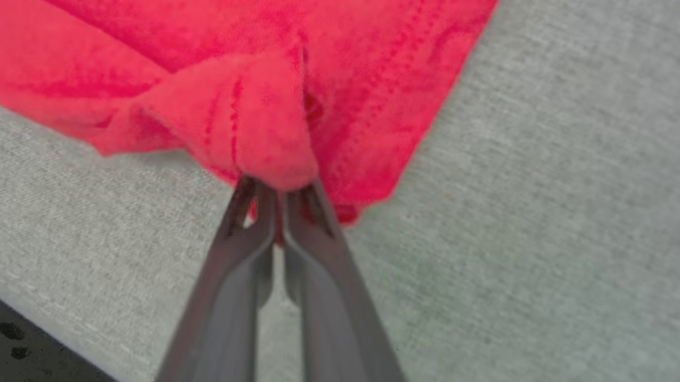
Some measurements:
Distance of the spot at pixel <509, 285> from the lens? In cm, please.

about 12.7cm

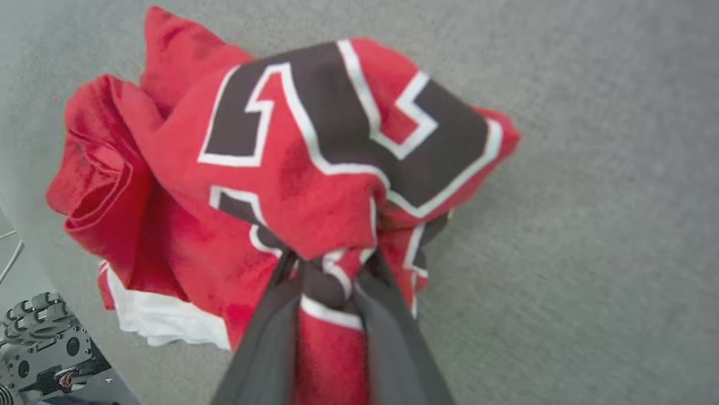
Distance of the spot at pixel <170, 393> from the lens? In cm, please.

about 18.2cm

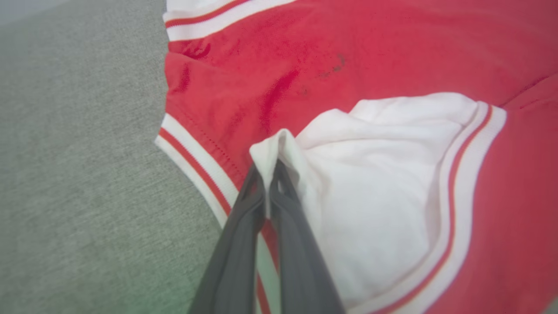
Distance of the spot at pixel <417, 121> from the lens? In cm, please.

about 12.2cm

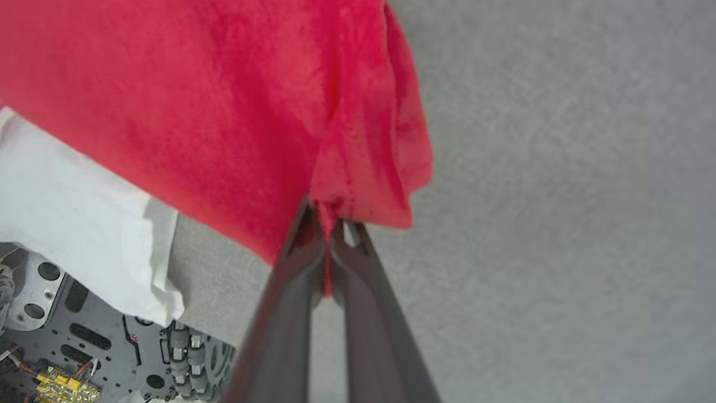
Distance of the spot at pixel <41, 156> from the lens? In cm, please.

about 14.6cm

